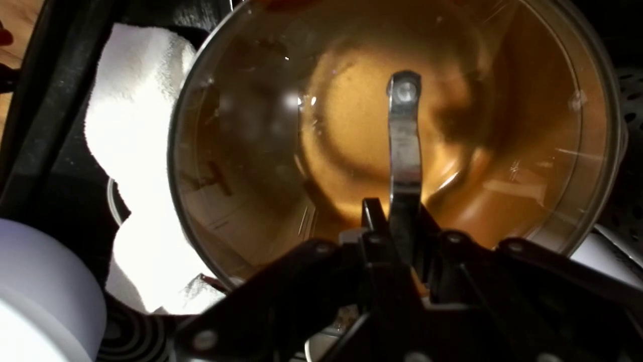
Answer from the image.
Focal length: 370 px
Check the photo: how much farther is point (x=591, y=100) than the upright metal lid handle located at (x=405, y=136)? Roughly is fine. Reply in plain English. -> By about 2 cm.
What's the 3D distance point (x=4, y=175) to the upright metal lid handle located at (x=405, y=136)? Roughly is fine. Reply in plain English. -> Straight line: 40 cm.
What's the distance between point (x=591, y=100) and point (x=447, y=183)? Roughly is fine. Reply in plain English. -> Straight line: 9 cm.
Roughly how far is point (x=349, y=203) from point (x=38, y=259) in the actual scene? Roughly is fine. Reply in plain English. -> Roughly 27 cm.
